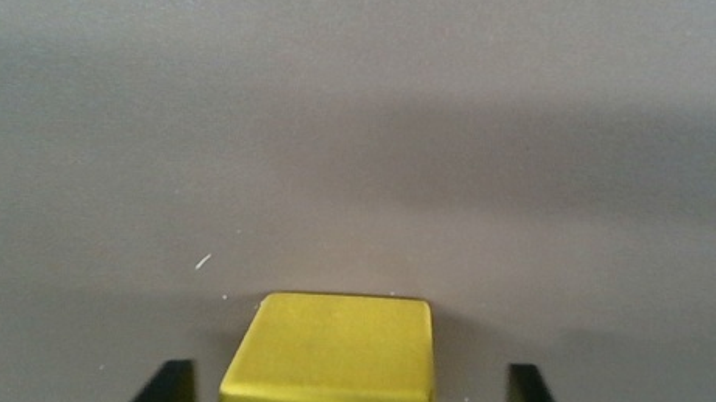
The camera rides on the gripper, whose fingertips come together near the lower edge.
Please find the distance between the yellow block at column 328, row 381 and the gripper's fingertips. 1.2 inches away.
